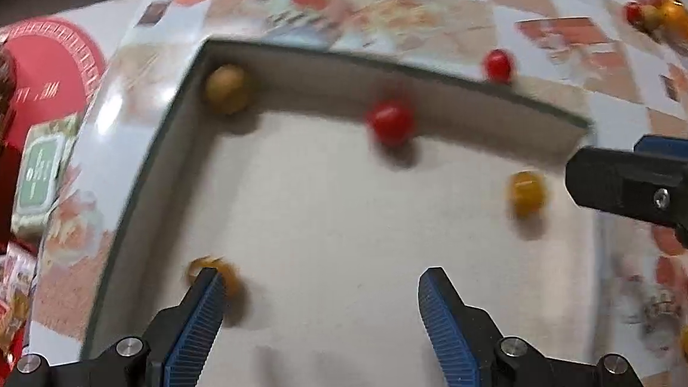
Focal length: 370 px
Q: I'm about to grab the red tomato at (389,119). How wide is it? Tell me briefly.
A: Just about 0.8 inches.
